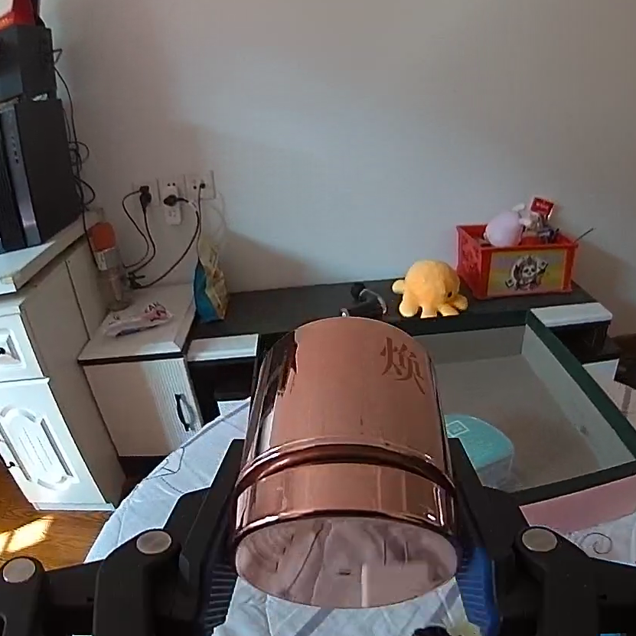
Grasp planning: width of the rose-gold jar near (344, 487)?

39 mm.

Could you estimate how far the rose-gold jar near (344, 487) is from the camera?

71 mm.

